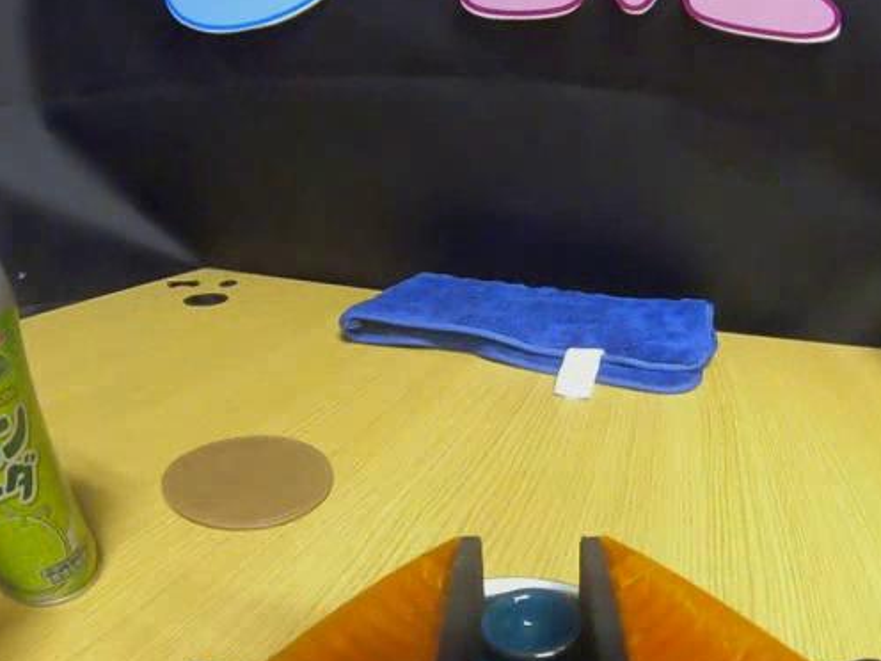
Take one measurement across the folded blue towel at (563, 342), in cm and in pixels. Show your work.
Actual size ≈ 35.8 cm
Edges: (339, 320), (712, 357)
Size in the image = sqrt((712 - 339)^2 + (357 - 320)^2) = 375 px
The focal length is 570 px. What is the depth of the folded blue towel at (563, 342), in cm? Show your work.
Depth = focal length * actual size / size in the image = 570 * 35.8 / 375 = 54.4 cm
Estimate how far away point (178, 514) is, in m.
0.233
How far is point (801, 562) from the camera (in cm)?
23.3
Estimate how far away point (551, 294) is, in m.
0.642
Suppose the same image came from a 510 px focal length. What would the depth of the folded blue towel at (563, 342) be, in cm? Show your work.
Depth = focal length * actual size / size in the image = 510 * 35.8 / 375 = 48.7 cm
